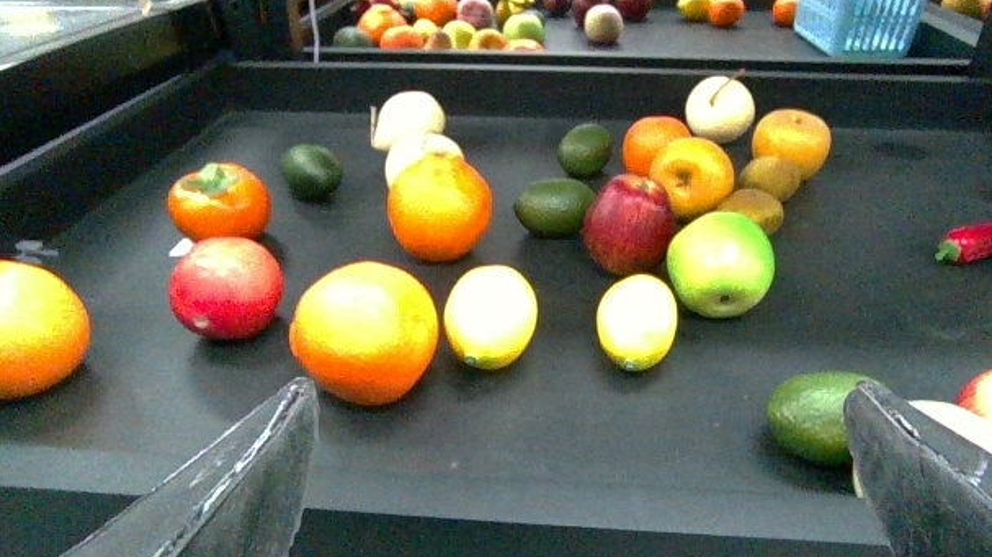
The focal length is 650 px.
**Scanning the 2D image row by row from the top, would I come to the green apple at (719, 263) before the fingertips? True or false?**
True.

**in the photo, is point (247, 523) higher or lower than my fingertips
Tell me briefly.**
Point (247, 523) is lower in the photo.

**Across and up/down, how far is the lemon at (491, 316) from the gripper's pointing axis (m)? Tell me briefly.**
Shift 0.031 m to the left and 0.202 m down.

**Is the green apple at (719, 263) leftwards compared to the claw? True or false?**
False

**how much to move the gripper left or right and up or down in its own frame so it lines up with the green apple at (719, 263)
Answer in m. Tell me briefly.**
It's 0.149 m to the right and 0.194 m down.

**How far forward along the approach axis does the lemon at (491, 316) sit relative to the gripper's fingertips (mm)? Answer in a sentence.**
In the gripper's forward direction, the gap from the tips to the lemon at (491, 316) measures 312 mm.

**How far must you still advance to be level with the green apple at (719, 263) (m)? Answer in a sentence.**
In the pointing direction, the distance still to close between the jaws and the green apple at (719, 263) is 0.373 m.

